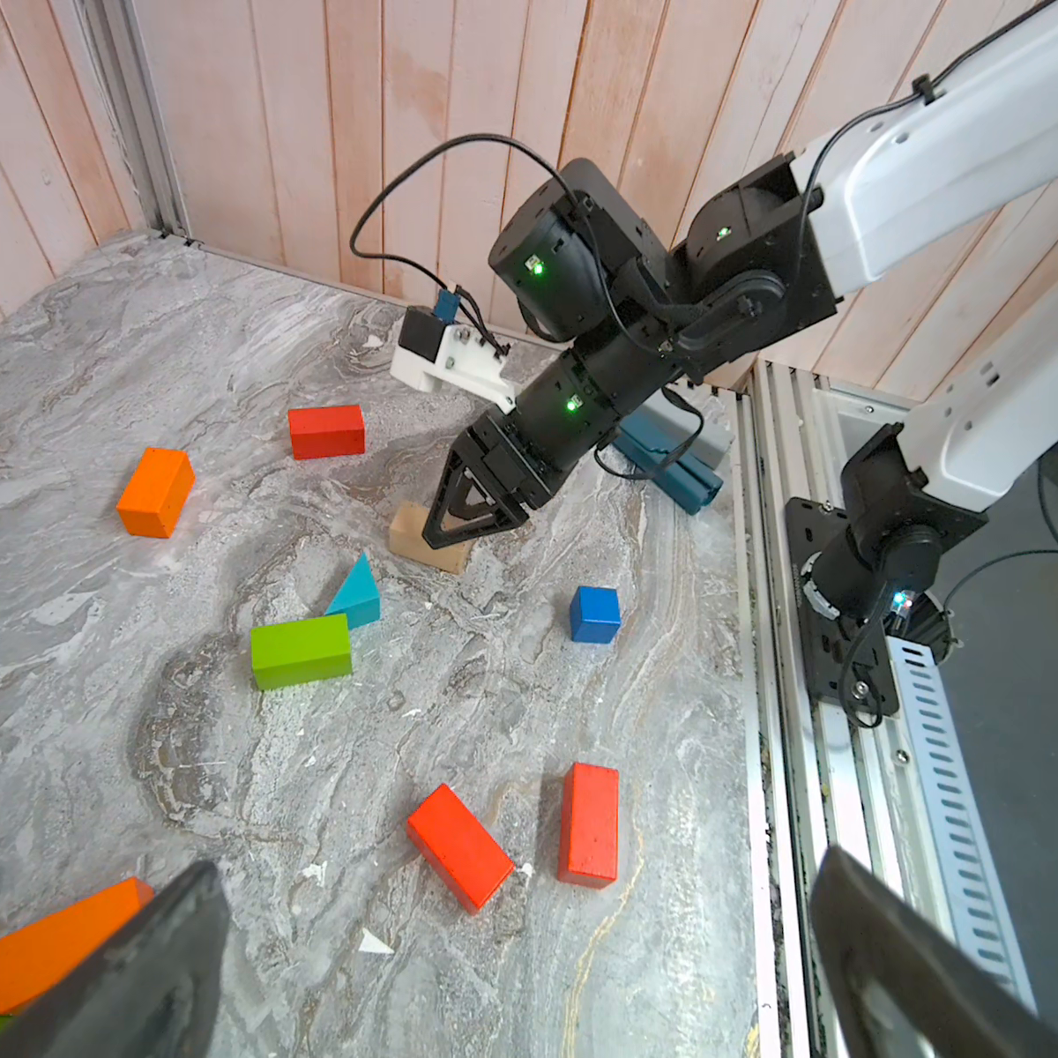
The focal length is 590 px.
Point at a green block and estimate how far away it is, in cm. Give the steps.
Pixel: (301, 651)
Opposite edges: (251, 660), (350, 643)
Apparent size = sqrt((350 - 251)^2 + (660 - 643)^2) = 100 px
True size ≈ 6.0 cm
Depth = focal length * true size / apparent size = 590 * 6.0 / 100 = 35.4 cm
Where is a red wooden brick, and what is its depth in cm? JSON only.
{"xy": [442, 824], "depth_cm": 33.4}
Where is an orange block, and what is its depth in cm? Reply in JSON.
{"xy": [36, 957], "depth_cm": 27.1}
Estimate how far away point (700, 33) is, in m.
0.51
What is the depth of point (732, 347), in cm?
32.0
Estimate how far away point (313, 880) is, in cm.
33.3
